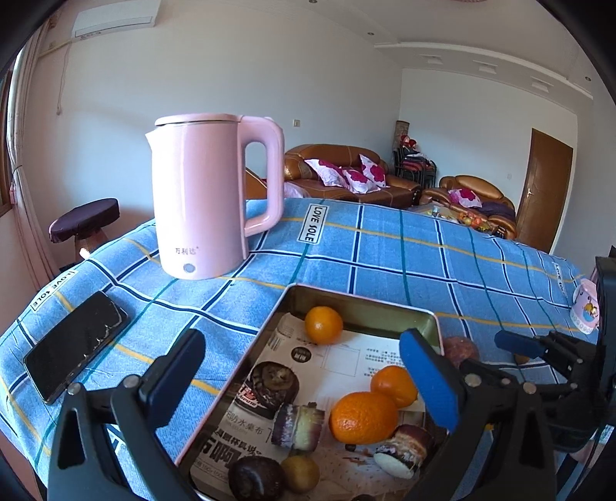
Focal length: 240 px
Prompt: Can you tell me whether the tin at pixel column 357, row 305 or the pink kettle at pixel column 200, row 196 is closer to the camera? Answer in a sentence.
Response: The tin is nearer the lens.

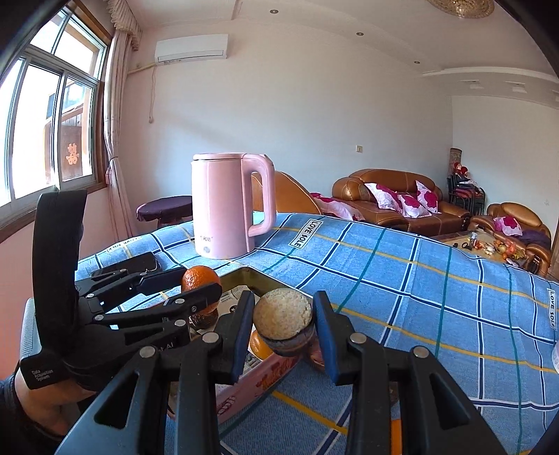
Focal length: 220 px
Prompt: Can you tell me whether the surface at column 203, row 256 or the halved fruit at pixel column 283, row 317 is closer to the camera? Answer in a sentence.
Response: The halved fruit at pixel column 283, row 317 is nearer the lens.

